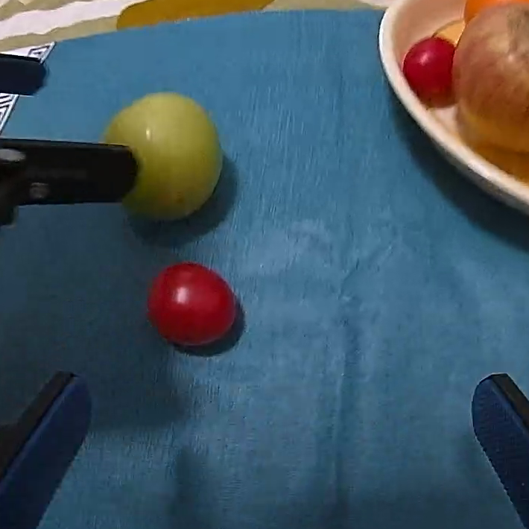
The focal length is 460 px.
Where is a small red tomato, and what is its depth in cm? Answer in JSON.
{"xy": [192, 304], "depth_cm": 16.4}
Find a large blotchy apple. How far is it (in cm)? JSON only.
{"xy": [527, 68], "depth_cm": 14.9}
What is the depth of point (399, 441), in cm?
15.3
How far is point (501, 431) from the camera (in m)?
0.091
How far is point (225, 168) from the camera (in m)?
0.223
